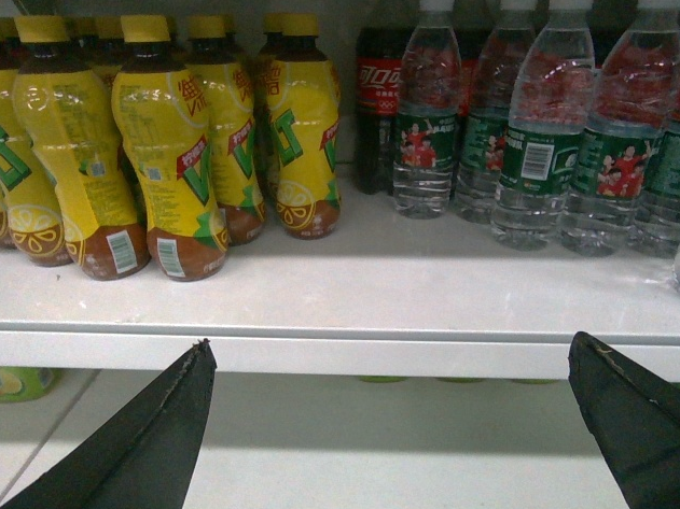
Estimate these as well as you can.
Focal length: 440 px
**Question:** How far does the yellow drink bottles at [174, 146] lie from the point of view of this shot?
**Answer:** ~31.9cm

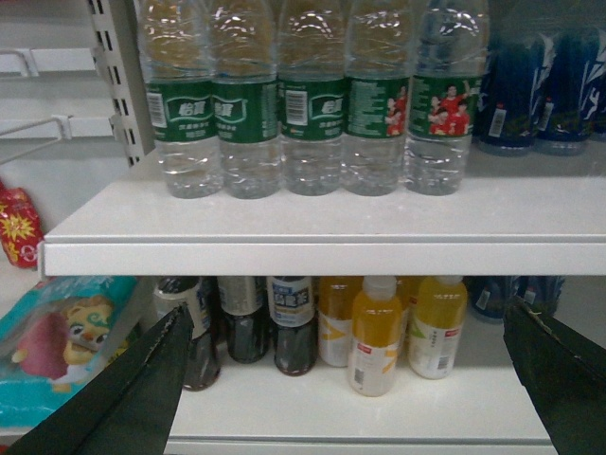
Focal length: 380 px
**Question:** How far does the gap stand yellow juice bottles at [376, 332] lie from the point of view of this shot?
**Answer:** ~47.1cm

